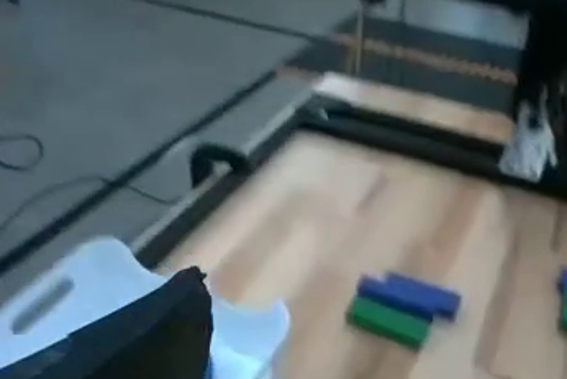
(1) The white bin near <97, 279> is where the green block near <377, 319> has to end up. Which way does it move, left or right?
Solution: Left.
(2) is the dark blue block near <443, 297> left or right of the white bin near <97, 279> in this picture?
Solution: Right.
(3) In which vertical direction, as seen in the image, should the gripper move to get closer to the dark blue block near <443, 297>?
Solution: Down.
(4) Does pushing the gripper 50 centimetres ahead make its fingertips overshoot the green block near <377, 319>?
Solution: Yes.
